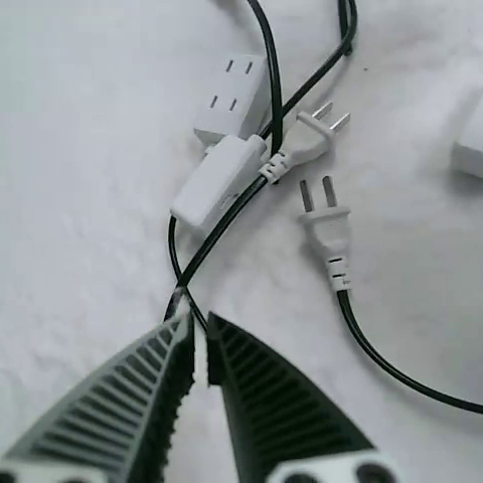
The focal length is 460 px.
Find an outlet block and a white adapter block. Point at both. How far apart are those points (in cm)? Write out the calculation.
Outlet block: at (230, 91), depth ≈ 21.8 cm
White adapter block: at (215, 187), depth ≈ 19.3 cm
Difference across the image ≈ 4.9 cm
Depth difference = 21.8 - 19.3 = 2.5 cm
Straight-line distance = √(difference across the image² + depth difference²) = √(4.9² + 2.5²) = 5.5 cm
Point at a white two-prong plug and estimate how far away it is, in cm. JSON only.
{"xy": [326, 227], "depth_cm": 19.8}
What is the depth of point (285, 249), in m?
0.20
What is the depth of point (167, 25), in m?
0.25
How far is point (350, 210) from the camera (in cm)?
19.7
